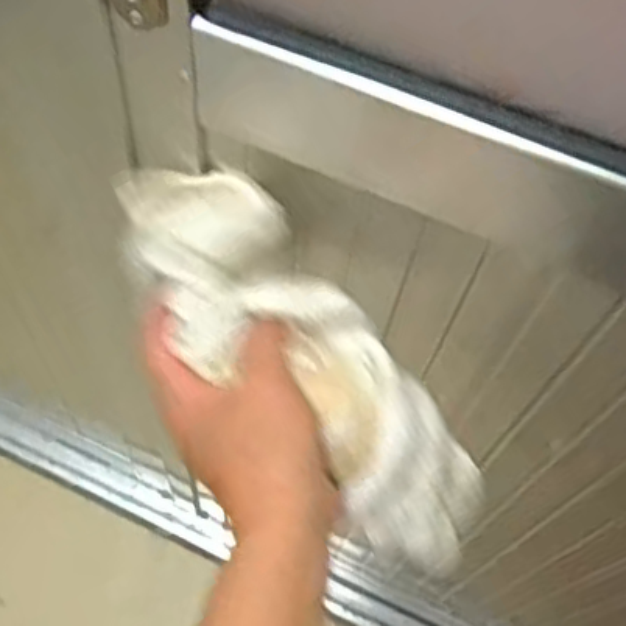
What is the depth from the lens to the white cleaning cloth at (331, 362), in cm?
42.8
